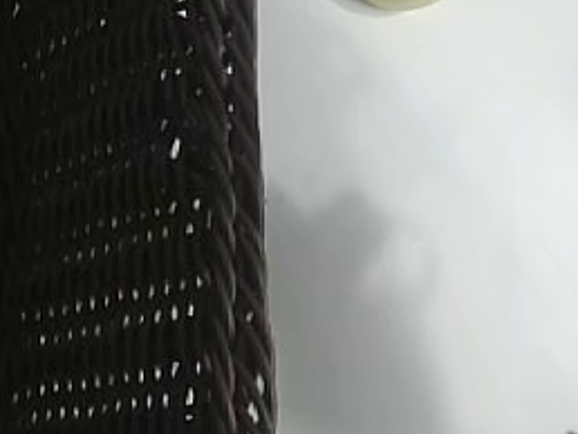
The actual distance between the spot at [417, 238] and the spot at [527, 352] is close to 8 cm.
Seen from the camera, the spot at [574, 271] lies at a depth of 60 cm.
The range from the camera to the spot at [388, 79] is 57 cm.
Of the spot at [321, 249] and the spot at [538, 166], the camera is closer to the spot at [321, 249].
The distance between the camera and the spot at [417, 238] comes out to 55 cm.
From the look of it, the spot at [527, 352] is 57 cm from the camera.
Looking through the camera, the spot at [308, 372] is about 49 cm away.
Taking depth into account, the spot at [308, 372] and the spot at [321, 249] are 6 cm apart.
